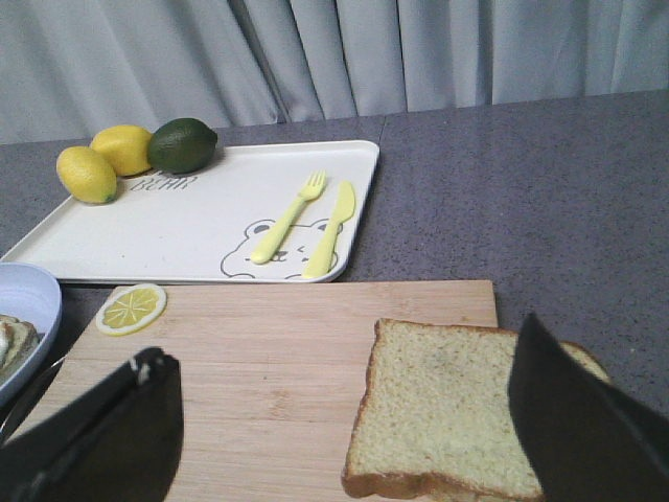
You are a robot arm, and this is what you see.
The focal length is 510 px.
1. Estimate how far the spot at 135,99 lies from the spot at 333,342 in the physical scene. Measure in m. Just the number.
0.592
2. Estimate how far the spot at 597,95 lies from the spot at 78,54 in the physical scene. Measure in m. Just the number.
0.724
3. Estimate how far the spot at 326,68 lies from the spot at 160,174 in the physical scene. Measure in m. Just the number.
0.264
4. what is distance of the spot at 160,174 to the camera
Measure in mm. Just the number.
682
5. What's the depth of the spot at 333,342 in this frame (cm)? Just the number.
37.4
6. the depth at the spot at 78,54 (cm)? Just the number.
76.5
